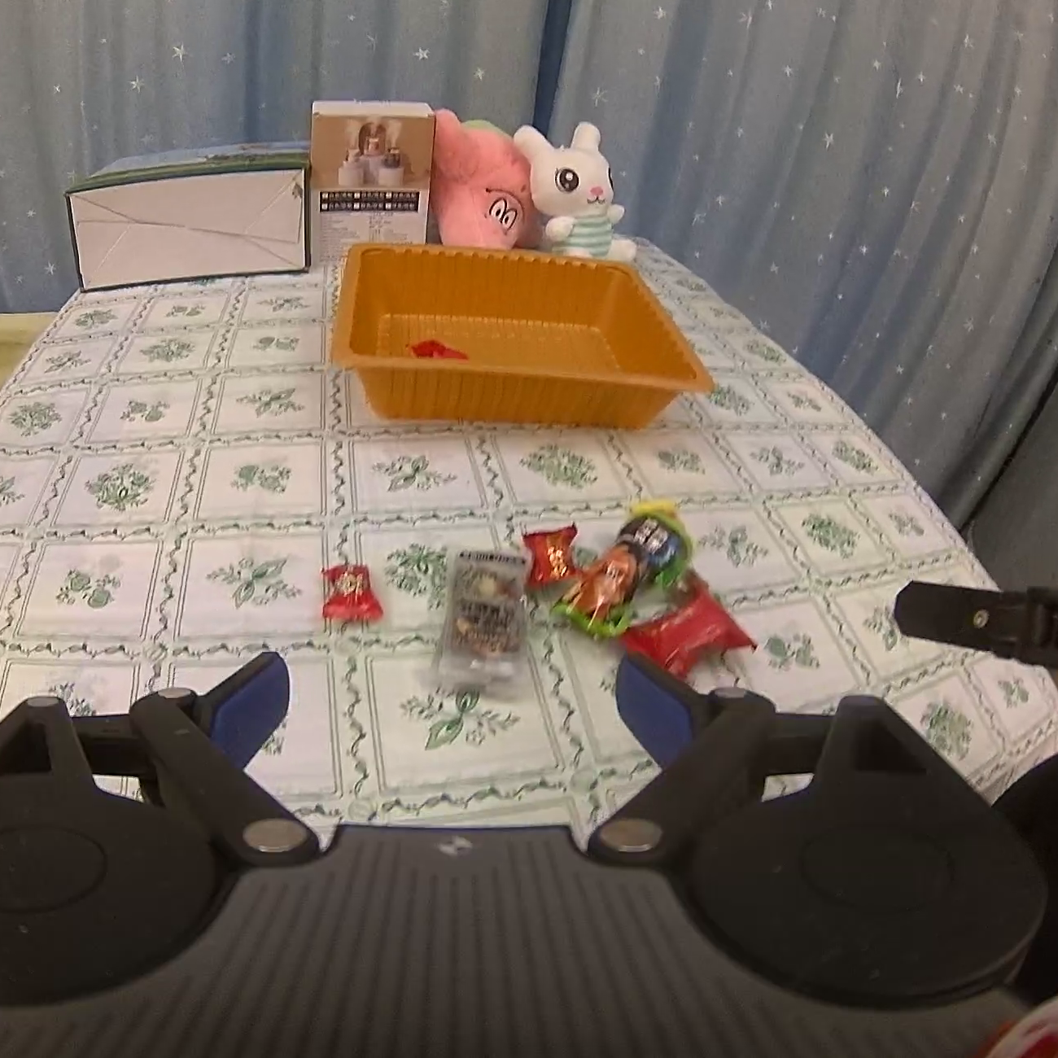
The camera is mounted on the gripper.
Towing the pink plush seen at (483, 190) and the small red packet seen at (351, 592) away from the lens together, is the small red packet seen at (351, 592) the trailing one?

Yes.

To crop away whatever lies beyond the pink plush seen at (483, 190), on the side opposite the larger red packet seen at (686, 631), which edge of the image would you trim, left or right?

Left.

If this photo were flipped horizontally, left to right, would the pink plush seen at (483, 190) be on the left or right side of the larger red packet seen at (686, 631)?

Right.

